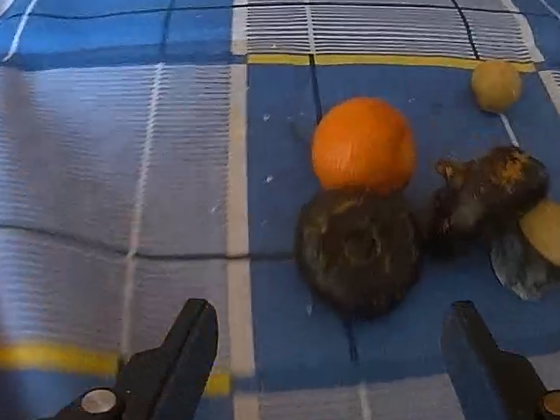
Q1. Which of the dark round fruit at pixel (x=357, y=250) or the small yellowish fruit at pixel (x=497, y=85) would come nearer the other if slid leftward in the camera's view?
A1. the small yellowish fruit

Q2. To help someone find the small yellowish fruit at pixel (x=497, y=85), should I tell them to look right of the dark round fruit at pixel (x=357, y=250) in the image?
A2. yes

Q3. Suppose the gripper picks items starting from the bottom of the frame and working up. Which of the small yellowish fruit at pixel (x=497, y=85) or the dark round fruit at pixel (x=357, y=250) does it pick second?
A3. the small yellowish fruit

